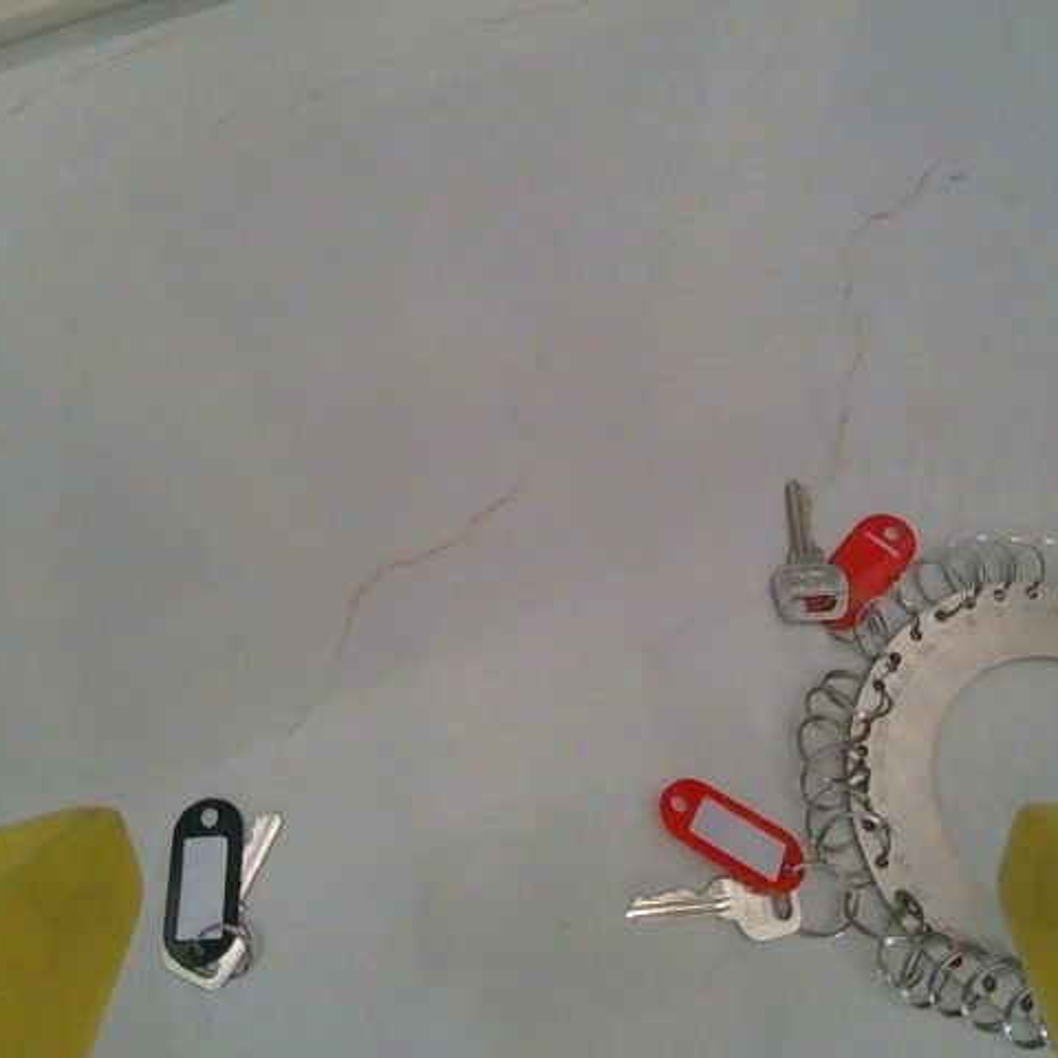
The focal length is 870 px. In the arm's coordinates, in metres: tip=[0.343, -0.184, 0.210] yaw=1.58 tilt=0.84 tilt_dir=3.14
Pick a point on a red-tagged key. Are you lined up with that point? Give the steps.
Red-tagged key: pixel (730, 834)
Going straight down, the gripper lands at: (558, 872)
Offset right in the picture ≈ 0.055 m
Offset up in the picture ≈ 0.011 m
Picture right, in the arm's axes = (cos(yaw), sin(yaw)) = (cos(1.58), sin(1.58)) = (-0.009, 1.000)
Picture up, in the arm's axes = (-sin(yaw), cos(yaw)) = (-1.000, -0.009)
Move = offset right × picture right + offset up × picture up = 0.055 × (-0.009, 1.000) + 0.011 × (-1.000, -0.009) = (-0.011, 0.055) m
New position = tip + move = (0.343, -0.184) + (-0.011, 0.055) = (0.332, -0.129) m
Distance to move = √((-0.011)² + 0.055²) = 0.056 m
Lined up (within 0.02 m)? 0.056 ≥ 0.02, so no
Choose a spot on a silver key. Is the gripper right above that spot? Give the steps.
Silver key: pixel (799, 569)
Going straight down, the gripper lands at: (558, 872)
Offset right in the picture ≈ 0.086 m
Offset up in the picture ≈ 0.099 m
Picture right, in the arm's axes = (cos(yaw), sin(yaw)) = (cos(1.58), sin(1.58)) = (-0.009, 1.000)
Picture up, in the arm's axes = (-sin(yaw), cos(yaw)) = (-1.000, -0.009)
Move = offset right × picture right + offset up × picture up = 0.086 × (-0.009, 1.000) + 0.099 × (-1.000, -0.009) = (-0.100, 0.085) m
New position = tip + move = (0.343, -0.184) + (-0.100, 0.085) = (0.243, -0.099) m
Distance to move = √((-0.100)² + 0.085²) = 0.131 m
Lined up (within 0.02 m)? 0.131 ≥ 0.02, so no
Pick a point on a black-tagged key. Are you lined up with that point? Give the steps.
Black-tagged key: pixel (206, 882)
Going straight down, the gripper lands at: (558, 872)
Offset right in the picture ≈ -0.110 m
Offset up in the picture ≈ -0.003 m
Picture right, in the arm's axes = (cos(yaw), sin(yaw)) = (cos(1.58), sin(1.58)) = (-0.009, 1.000)
Picture up, in the arm's axes = (-sin(yaw), cos(yaw)) = (-1.000, -0.009)
Move = offset right × picture right + offset up × picture up = -0.110 × (-0.009, 1.000) + (-0.003) × (-1.000, -0.009) = (0.004, -0.110) m
New position = tip + move = (0.343, -0.184) + (0.004, -0.110) = (0.347, -0.294) m
Distance to move = √(0.004² + (-0.110)²) = 0.110 m
Lined up (within 0.02 m)? 0.110 ≥ 0.02, so no
